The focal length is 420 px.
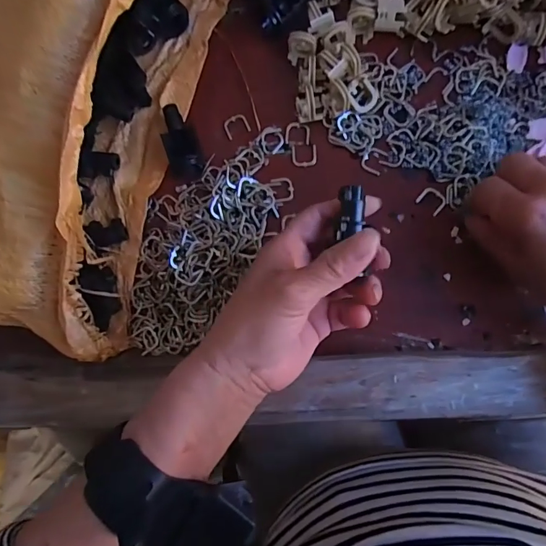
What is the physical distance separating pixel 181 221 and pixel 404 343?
18.6cm

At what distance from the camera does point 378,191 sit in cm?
31.8

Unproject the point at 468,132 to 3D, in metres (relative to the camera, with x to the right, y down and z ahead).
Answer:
(0.141, -0.102, 0.306)

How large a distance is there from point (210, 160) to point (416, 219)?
164 millimetres

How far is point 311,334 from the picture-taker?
253mm

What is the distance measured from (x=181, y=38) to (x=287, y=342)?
271 millimetres

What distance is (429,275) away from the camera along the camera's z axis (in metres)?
0.31

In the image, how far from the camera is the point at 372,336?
0.30 meters

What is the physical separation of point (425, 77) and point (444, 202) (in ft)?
0.32

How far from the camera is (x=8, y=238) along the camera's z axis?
27.8 cm

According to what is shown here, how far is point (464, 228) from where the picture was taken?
0.30 meters

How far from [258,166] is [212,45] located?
10.8 cm

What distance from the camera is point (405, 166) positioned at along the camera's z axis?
0.32 meters

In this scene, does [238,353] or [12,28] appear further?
[12,28]

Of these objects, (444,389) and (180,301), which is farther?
(180,301)

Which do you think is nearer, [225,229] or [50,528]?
[50,528]

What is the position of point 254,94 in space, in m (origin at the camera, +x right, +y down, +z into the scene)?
(-0.014, -0.141, 0.335)

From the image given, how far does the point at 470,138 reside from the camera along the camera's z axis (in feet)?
1.00

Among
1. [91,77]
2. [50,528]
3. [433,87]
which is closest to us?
[50,528]

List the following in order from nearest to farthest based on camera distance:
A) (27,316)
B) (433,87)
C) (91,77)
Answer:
(91,77)
(27,316)
(433,87)

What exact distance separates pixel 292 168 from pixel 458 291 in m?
0.15

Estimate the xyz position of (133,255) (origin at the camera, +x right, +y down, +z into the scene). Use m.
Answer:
(-0.106, -0.013, 0.322)

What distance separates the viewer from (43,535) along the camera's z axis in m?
0.21
